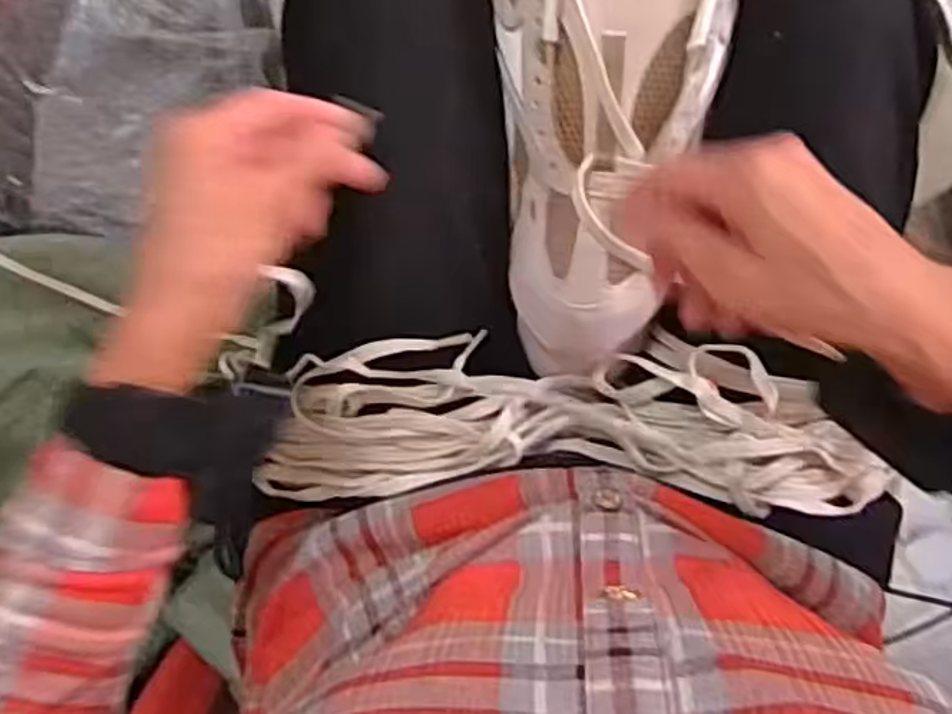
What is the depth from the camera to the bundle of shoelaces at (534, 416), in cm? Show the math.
Edges: (265, 456), (893, 475)
Physical size parallel to the image plane ≈ 32.7 cm
Size in pixels = √((893 - 265)² + (475 - 456)²) = 628 px
Focal length ≈ 860 px
Distance from the camera = focal length × physical size / size in pixels = 860 × 32.7 / 628 = 44.8 cm
